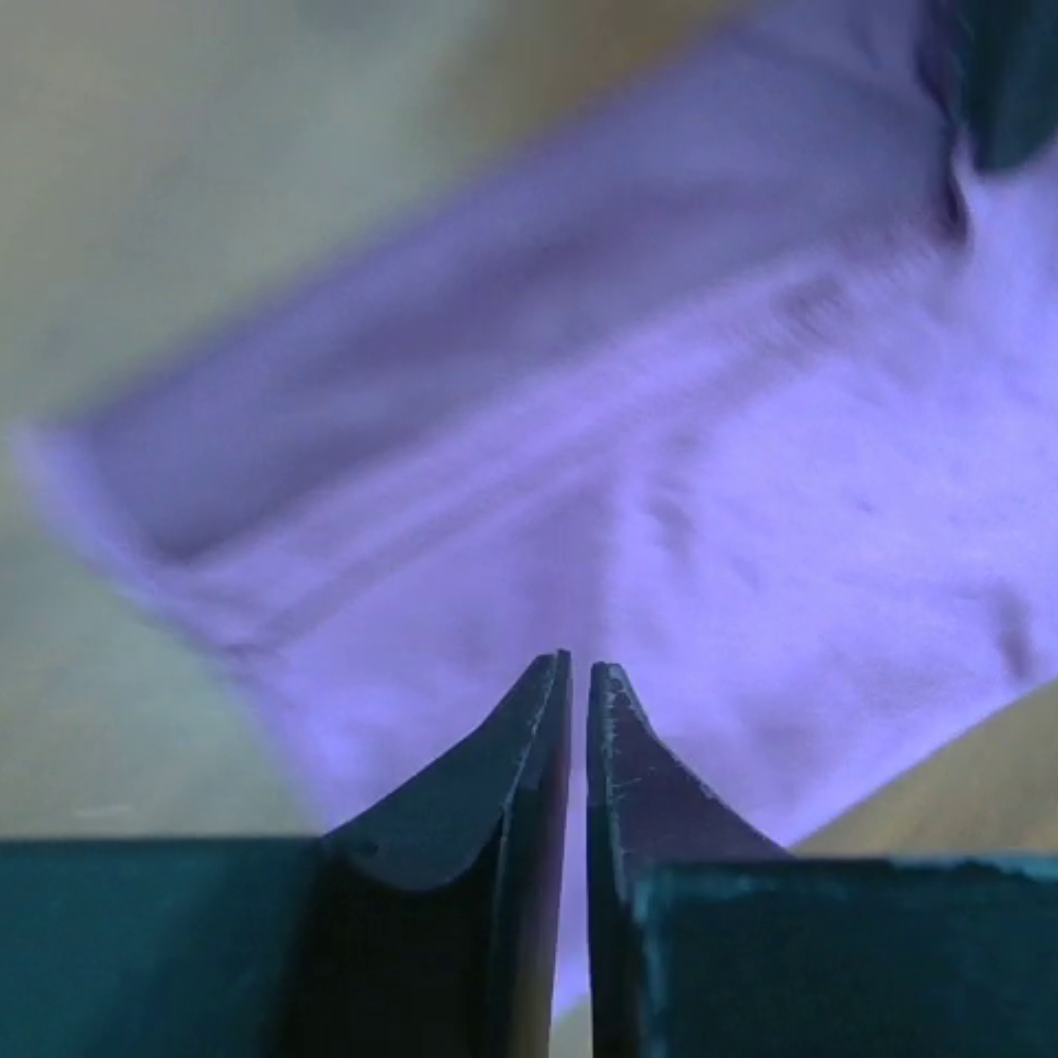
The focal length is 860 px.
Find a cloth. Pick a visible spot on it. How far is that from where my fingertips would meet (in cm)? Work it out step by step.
Where the fingertips would meet: at (579, 678), depth ~ 14.8 cm
Cloth: at (761, 406), depth ~ 20.3 cm
Ahead = object depth - fingertip depth = 20.3 - 14.8 = 5.5 cm
Right of the fingertips ~ 4.0 cm
Down from the fingertips ~ -5.5 cm
Distance = sqrt(ahead**2 + right**2 + down**2) = sqrt(5.5**2 + 4.0**2 + (-5.5)**2) = 8.7 cm
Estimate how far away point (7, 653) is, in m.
0.196
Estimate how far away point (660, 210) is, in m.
0.198
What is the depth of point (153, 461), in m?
0.195
